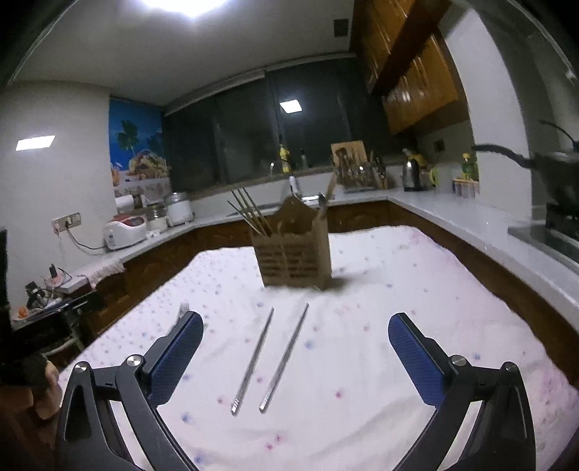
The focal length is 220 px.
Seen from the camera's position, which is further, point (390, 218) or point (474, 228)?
point (390, 218)

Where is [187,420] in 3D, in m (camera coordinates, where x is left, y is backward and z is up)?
(0.121, -0.174, -0.196)

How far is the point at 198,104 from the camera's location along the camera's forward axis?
199.8 centimetres

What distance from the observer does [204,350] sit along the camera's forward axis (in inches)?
11.91

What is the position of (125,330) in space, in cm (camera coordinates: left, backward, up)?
(37.2, -36.4, -18.2)

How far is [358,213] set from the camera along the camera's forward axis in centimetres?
140.9

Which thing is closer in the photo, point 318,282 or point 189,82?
point 318,282

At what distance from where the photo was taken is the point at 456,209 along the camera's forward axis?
25.85 inches

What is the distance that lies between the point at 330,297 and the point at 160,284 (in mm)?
1231

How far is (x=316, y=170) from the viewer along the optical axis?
1885mm

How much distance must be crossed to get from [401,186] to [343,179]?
0.563 m

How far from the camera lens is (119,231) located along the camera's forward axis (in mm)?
1153

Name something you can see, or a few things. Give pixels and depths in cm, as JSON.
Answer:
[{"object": "kettle", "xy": [410, 176], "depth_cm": 129.7}]

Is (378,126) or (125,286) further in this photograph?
(378,126)

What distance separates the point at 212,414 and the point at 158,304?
382mm

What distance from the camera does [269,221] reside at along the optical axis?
0.510m

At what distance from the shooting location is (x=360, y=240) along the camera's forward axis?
66.7 cm

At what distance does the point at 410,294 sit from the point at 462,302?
9.8cm
